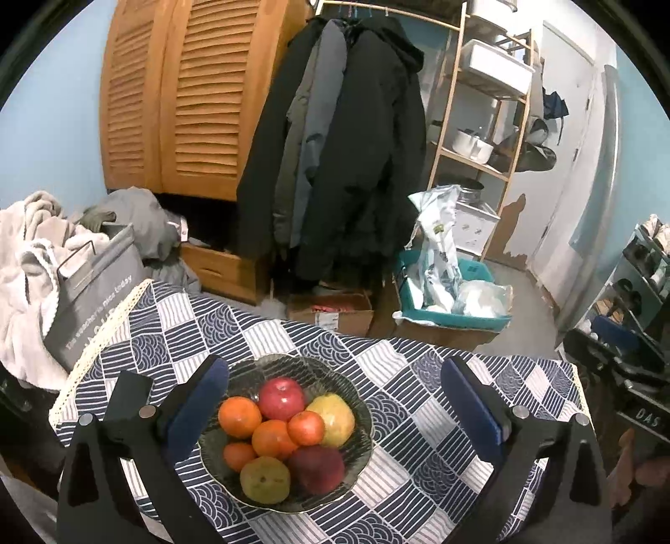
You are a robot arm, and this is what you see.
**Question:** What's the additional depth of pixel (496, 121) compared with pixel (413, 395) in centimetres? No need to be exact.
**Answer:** Depth difference is 38 centimeters.

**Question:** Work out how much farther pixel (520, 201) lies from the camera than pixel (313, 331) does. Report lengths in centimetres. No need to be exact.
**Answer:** About 93 centimeters further away.

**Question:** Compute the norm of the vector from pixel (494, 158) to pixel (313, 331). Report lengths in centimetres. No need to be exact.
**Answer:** roughly 95 centimeters

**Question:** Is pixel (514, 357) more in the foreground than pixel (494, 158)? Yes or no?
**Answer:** Yes.

